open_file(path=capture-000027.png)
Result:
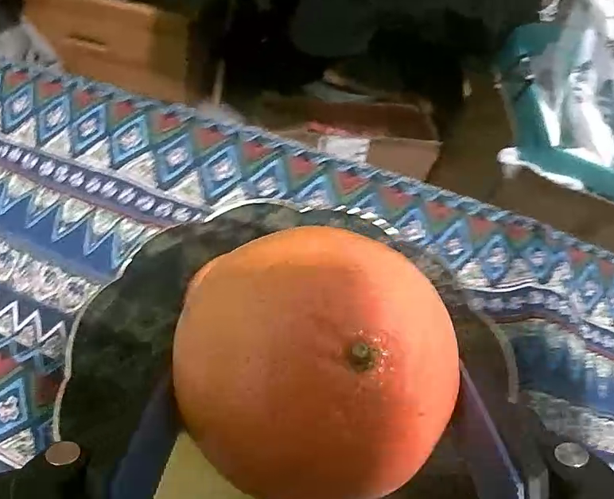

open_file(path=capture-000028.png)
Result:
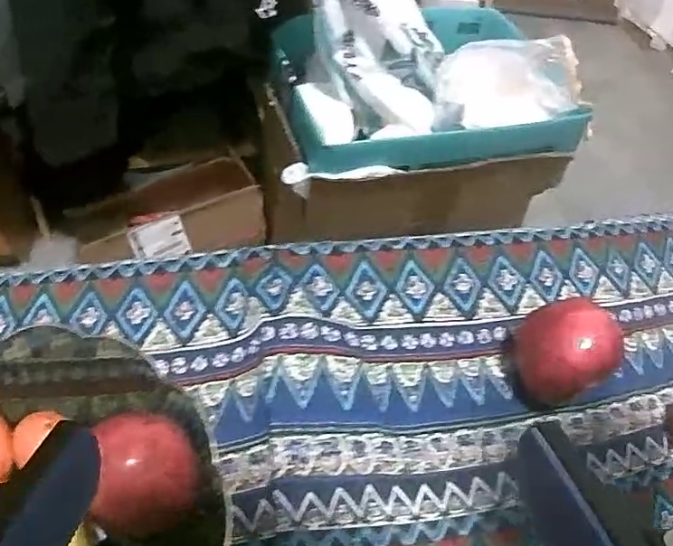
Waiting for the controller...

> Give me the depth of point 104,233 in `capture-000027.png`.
It's roughly 12.1 in from the lens.
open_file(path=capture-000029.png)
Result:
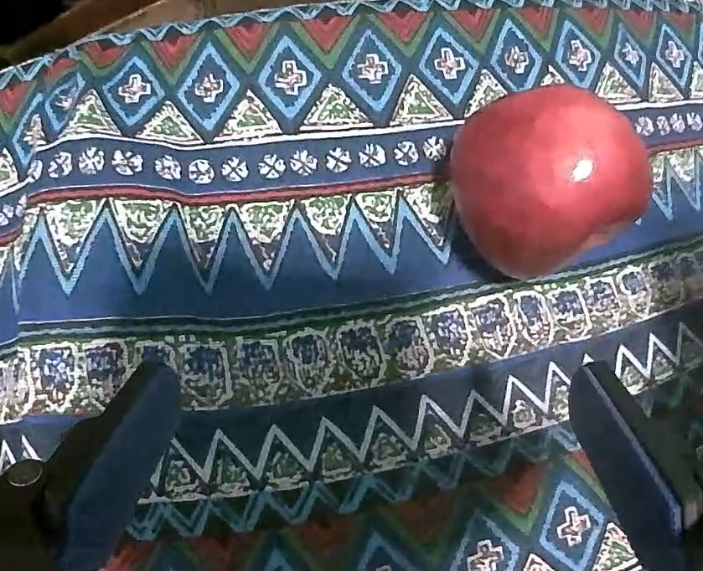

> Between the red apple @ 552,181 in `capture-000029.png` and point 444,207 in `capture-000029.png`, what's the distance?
Roughly 2.6 in.
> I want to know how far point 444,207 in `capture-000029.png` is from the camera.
Roughly 8.1 in from the viewpoint.
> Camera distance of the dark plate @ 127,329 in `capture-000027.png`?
The dark plate @ 127,329 in `capture-000027.png` sits about 9.6 in away.
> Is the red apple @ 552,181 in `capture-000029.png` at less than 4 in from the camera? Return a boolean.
False
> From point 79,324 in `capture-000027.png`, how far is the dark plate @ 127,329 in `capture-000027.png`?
I get 1.1 in.
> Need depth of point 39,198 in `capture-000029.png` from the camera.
The depth is 6.5 in.
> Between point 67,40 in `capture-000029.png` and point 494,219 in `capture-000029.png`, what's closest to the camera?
Point 494,219 in `capture-000029.png` sits closer.
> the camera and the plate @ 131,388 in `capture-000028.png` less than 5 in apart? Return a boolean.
False
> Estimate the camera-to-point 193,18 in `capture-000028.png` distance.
It's roughly 22.5 in from the lens.
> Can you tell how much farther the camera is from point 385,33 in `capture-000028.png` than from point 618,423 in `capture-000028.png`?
By about 8.1 in.
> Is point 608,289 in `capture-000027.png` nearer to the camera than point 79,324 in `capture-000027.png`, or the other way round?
That would be point 79,324 in `capture-000027.png`.
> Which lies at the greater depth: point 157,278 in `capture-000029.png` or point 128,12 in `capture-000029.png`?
Point 128,12 in `capture-000029.png` is more distant.
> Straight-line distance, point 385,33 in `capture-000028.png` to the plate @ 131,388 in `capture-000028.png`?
Approximately 17.4 in.
